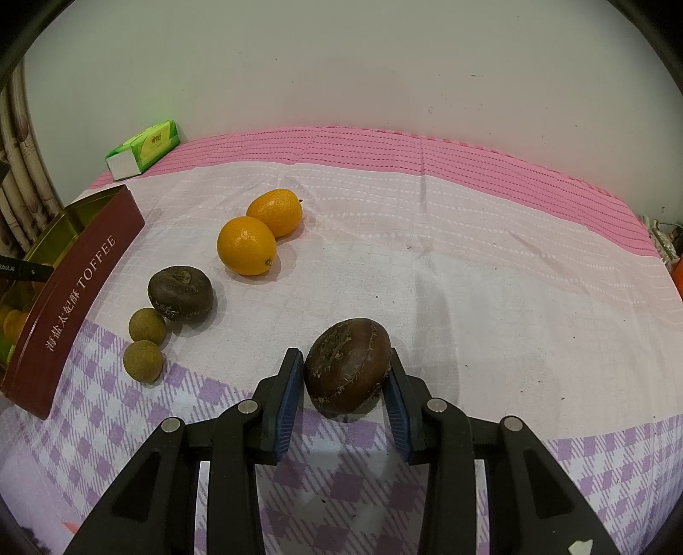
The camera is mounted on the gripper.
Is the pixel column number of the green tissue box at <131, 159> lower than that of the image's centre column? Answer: Yes
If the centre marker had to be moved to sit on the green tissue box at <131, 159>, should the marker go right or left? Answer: Left
